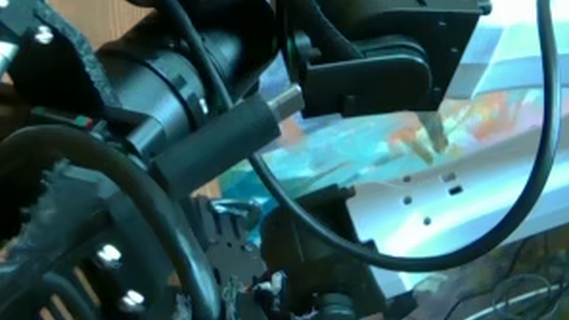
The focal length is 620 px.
How far is the surface at x=418, y=148 away from the surface at x=117, y=98? I need it in inches. Round it. Number only.
44
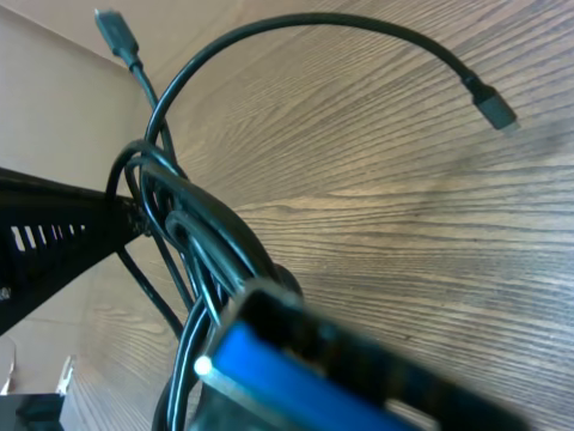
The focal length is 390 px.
How far is the surface at x=543, y=47 away from the surface at x=433, y=211? I need it in inches. Round it. Number only.
5
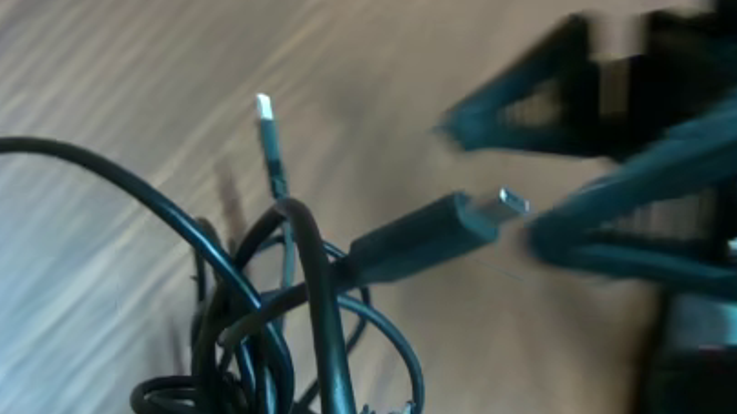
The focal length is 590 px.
How far is the surface at x=347, y=175 away from the surface at x=628, y=372? I need it in inches. Round it. Number only.
11
